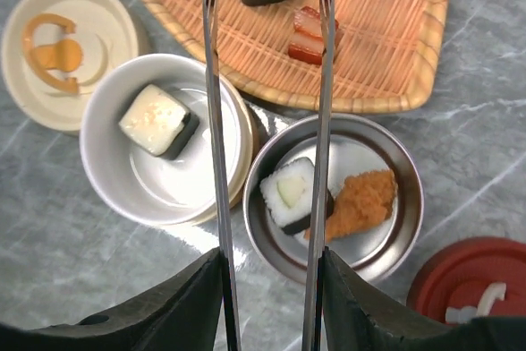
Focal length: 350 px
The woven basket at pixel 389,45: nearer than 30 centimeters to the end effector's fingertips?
yes

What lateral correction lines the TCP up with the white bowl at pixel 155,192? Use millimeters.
left by 94 millimeters

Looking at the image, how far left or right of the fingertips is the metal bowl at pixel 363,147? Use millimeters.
right by 61 millimeters

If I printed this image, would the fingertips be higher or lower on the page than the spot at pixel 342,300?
higher

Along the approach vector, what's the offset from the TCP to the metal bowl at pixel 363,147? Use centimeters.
11.7 centimeters

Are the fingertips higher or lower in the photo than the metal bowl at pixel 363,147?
lower

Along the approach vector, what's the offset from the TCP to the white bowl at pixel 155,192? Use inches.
4.0 inches

